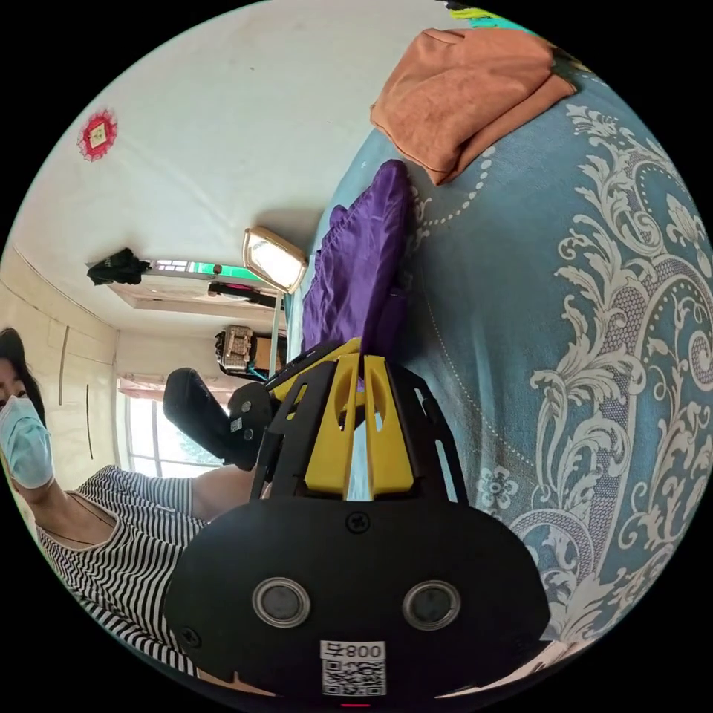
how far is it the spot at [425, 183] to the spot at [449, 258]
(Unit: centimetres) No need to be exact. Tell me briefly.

The 3D distance between the spot at [425, 183] and the spot at [449, 258] comes to 17 centimetres.

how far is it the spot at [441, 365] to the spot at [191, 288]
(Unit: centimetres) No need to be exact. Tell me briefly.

The 3D distance between the spot at [441, 365] and the spot at [191, 288] comes to 197 centimetres.

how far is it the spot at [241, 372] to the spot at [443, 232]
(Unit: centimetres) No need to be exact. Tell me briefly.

The 3D distance between the spot at [241, 372] and the spot at [443, 232] comes to 295 centimetres.

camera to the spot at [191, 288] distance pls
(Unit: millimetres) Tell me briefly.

The spot at [191, 288] is at a depth of 1342 millimetres.

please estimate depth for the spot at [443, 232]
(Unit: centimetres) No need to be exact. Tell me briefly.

The spot at [443, 232] is at a depth of 23 centimetres.

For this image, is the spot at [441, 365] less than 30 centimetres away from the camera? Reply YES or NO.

YES

